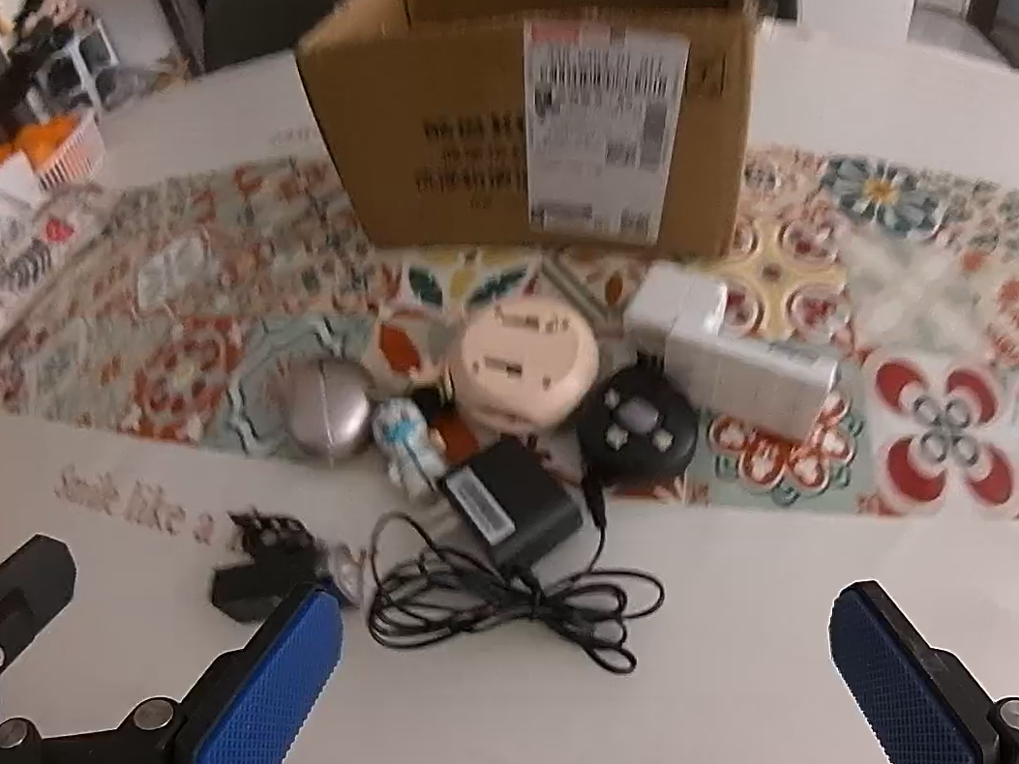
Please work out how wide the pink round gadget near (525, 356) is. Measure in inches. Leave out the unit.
2.7
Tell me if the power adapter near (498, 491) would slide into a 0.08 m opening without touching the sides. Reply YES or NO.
YES
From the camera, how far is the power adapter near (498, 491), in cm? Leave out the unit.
24.0
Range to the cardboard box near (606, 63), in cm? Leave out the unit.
24.1
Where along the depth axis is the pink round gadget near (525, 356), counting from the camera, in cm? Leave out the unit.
27.1
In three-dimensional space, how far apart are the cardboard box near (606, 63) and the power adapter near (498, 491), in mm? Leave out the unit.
199
